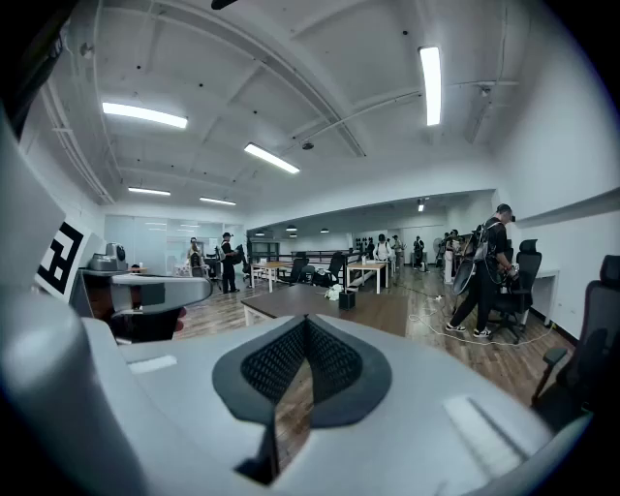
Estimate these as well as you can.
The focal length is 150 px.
(1) In this picture, how far from the camera is pixel (292, 245) in meters? Answer in JSON.
Solution: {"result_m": 5.97}
(2) For the log: distance between pixel (295, 139) and pixel (292, 245) in meters? Answer in JSON.
Solution: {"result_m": 3.93}
(3) Does pixel (371, 278) appear closer to the camera than pixel (295, 139) in this picture? Answer in JSON.
Solution: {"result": false}
